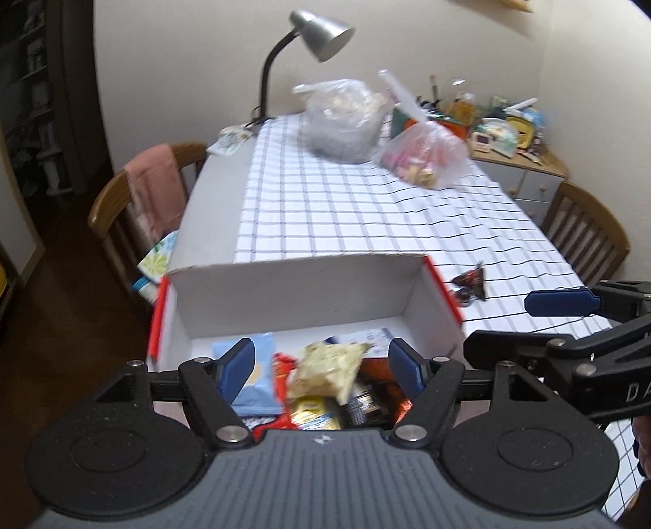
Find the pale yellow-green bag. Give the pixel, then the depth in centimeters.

<325, 366>, 25.9cm

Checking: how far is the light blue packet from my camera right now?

~24.1cm

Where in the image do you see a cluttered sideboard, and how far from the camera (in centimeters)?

<508, 134>, 87.7cm

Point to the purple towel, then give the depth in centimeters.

Not in view

